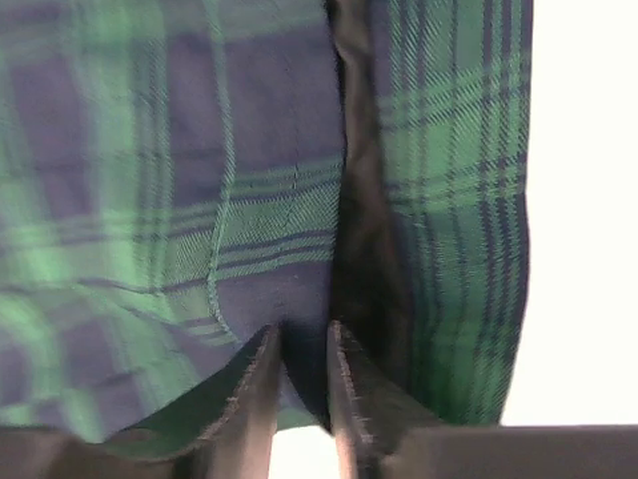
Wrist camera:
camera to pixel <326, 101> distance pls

149 mm

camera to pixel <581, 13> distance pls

130 mm

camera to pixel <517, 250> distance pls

148 mm

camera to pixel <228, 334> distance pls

176 mm

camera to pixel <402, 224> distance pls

152 mm

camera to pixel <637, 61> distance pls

129 mm

